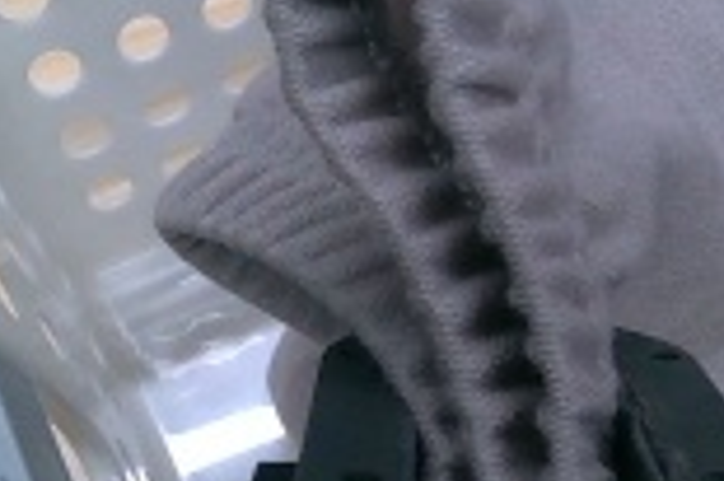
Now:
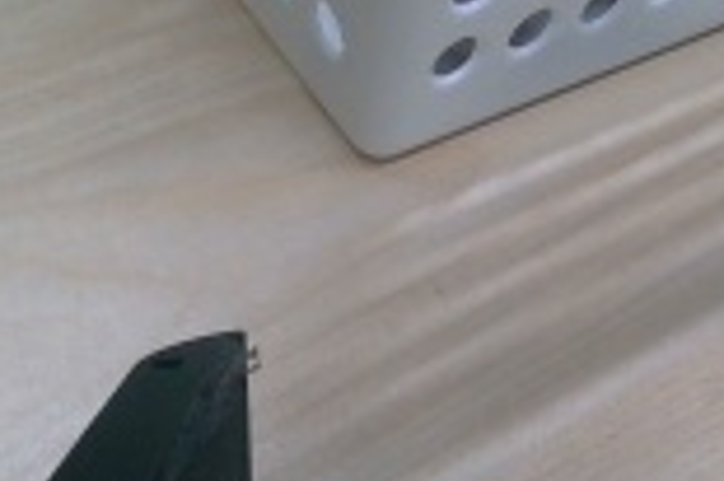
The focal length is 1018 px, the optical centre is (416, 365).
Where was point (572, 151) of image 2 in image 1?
out of view
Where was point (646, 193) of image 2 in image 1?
out of view
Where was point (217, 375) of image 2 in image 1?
on the gripper
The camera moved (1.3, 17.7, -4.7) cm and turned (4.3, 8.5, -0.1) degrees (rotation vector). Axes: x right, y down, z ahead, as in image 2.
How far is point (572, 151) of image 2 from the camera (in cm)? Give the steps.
Same point in image 1: out of view, so can't triangulate
Depth by eye ~ 18.6 cm
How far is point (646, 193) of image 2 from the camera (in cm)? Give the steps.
Same point in image 1: out of view, so can't triangulate
Depth by eye ~ 18.3 cm
